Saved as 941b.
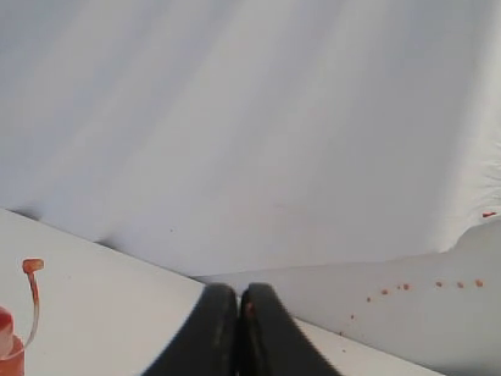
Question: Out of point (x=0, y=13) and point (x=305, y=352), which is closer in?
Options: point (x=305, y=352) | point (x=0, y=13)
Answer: point (x=305, y=352)

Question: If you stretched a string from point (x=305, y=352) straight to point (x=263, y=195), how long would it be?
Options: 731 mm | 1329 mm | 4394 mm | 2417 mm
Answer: 731 mm

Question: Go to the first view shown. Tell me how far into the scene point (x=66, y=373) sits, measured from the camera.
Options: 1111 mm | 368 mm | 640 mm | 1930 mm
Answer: 640 mm

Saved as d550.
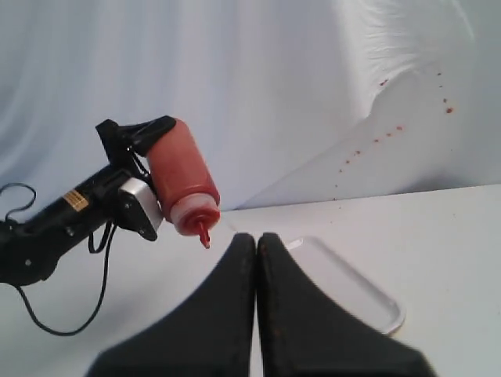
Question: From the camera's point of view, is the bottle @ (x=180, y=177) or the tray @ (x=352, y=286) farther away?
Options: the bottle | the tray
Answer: the tray

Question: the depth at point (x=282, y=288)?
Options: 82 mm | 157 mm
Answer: 82 mm

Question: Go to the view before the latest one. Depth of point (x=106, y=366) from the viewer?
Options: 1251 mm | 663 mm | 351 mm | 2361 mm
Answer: 663 mm

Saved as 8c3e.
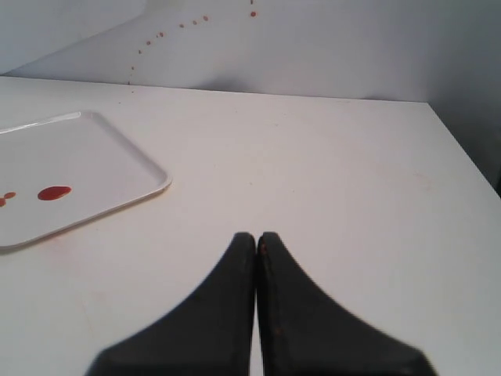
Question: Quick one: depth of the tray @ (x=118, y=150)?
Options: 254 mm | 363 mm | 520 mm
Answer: 520 mm

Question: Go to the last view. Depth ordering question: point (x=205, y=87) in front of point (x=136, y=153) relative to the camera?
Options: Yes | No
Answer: No

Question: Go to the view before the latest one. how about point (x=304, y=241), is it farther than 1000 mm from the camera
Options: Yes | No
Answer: No

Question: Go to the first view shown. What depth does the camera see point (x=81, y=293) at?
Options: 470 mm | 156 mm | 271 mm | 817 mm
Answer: 817 mm

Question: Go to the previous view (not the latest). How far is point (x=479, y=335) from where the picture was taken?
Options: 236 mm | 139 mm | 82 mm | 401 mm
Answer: 401 mm

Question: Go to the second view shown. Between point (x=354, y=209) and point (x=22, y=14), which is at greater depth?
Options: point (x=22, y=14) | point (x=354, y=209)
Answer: point (x=22, y=14)

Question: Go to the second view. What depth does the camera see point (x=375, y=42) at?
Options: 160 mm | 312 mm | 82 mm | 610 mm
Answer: 610 mm

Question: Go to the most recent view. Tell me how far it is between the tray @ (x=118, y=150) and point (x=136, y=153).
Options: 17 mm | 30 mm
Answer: 30 mm

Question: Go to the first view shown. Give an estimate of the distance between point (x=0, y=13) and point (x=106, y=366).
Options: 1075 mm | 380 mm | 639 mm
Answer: 639 mm

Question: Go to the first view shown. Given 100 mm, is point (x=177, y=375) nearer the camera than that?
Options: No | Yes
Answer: Yes

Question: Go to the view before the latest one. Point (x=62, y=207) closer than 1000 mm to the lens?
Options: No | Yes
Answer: Yes

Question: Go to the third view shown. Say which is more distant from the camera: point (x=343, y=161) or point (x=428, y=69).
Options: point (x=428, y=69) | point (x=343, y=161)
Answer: point (x=428, y=69)

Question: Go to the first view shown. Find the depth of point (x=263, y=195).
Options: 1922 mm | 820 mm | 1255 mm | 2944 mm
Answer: 820 mm

